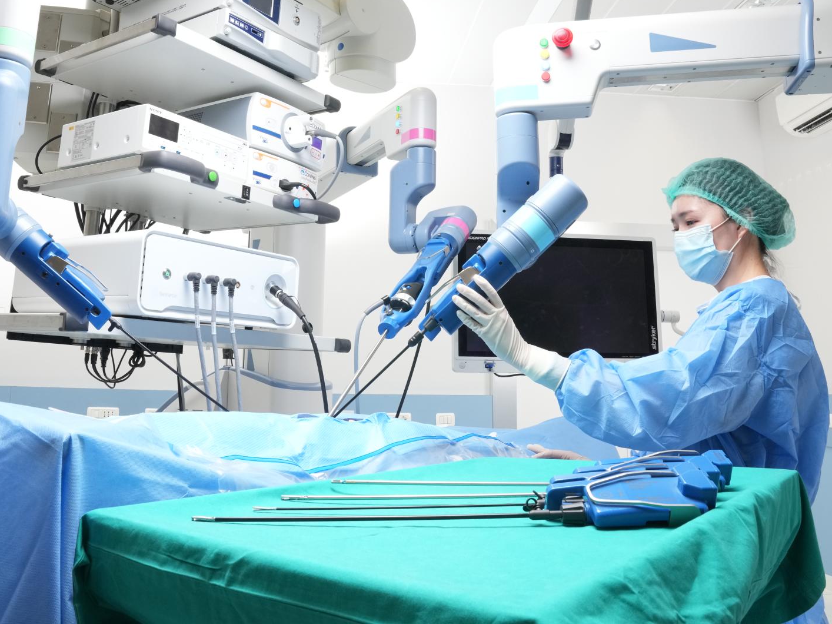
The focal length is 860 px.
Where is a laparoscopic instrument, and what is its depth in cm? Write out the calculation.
Position in the image: (559, 498)
Endpoints: (197, 517), (726, 485)
Size in pixels = sqrt((726 - 197)^2 + (517 - 485)^2) = 530 px
Actual size ≈ 52.4 cm
Depth = focal length * actual size / size in pixels = 860 * 52.4 / 530 = 85.0 cm
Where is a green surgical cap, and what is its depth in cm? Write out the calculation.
Position in the image: (738, 198)
Endpoints: (685, 169), (794, 229)
Size in pixels = sqrt((794 - 685)^2 + (229 - 169)^2) = 124 px
Actual size ≈ 26.4 cm
Depth = focal length * actual size / size in pixels = 860 * 26.4 / 124 = 183.1 cm
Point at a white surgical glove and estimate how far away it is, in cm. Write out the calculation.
Position in the image: (506, 335)
Endpoints: (457, 288), (558, 384)
Size in pixels = sqrt((558 - 457)^2 + (384 - 288)^2) = 139 px
Actual size ≈ 25.7 cm
Depth = focal length * actual size / size in pixels = 860 * 25.7 / 139 = 159.0 cm
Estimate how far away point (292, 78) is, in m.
1.99
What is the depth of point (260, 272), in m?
1.84
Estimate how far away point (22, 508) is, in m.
0.92
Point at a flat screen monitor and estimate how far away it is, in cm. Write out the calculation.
Position in the image: (576, 300)
Endpoints: (458, 329), (655, 282)
Size in pixels = sqrt((655 - 458)^2 + (329 - 282)^2) = 203 px
Actual size ≈ 60.4 cm
Depth = focal length * actual size / size in pixels = 860 * 60.4 / 203 = 255.9 cm
